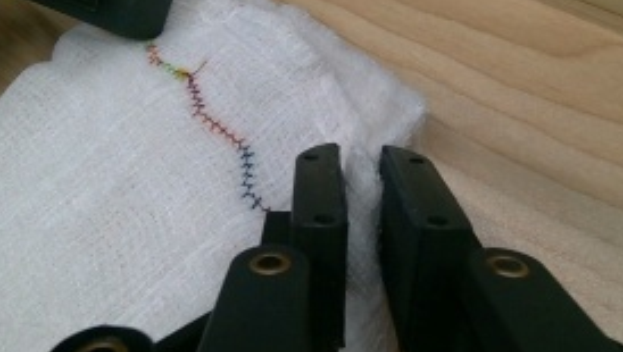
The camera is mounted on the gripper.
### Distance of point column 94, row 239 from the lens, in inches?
The depth is 4.2 inches.

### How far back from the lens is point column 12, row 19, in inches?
Close to 7.2 inches.

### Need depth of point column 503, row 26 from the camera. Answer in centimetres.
Somewhere near 13.6 centimetres.

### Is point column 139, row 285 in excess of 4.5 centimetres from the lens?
yes

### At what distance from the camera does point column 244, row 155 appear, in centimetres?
Point column 244, row 155 sits about 11.0 centimetres away.

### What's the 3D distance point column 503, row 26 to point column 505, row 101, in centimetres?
About 2.6 centimetres, straight-line.

